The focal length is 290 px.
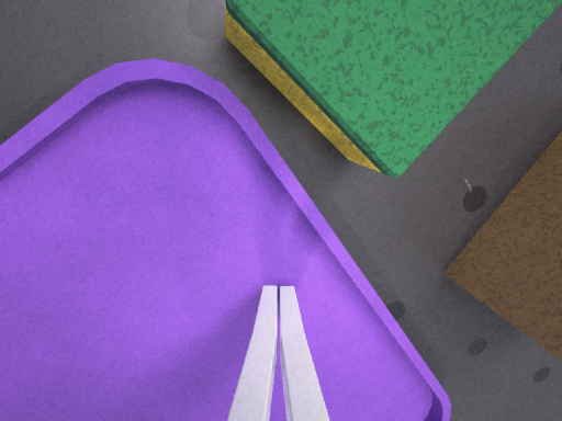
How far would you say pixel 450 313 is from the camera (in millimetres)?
135

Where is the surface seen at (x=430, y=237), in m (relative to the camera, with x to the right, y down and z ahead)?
(0.060, 0.011, 0.119)

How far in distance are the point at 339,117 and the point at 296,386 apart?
0.210 feet

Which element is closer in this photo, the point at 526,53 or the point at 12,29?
the point at 12,29

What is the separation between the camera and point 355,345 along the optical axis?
125 mm

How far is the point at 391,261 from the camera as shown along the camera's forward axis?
119mm

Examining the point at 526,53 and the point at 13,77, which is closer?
the point at 13,77

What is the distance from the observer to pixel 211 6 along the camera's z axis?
0.079 m

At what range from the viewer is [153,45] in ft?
0.260

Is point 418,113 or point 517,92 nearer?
point 418,113

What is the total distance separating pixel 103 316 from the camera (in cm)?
9.8

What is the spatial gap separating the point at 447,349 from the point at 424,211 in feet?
0.252

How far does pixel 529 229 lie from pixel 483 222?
0.67 inches

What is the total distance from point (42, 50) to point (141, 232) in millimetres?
54

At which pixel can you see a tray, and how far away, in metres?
(176, 263), 0.098 metres

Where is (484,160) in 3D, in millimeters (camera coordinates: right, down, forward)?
(77, -19, 112)

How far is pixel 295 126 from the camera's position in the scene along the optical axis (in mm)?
94

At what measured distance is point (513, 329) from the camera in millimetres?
147
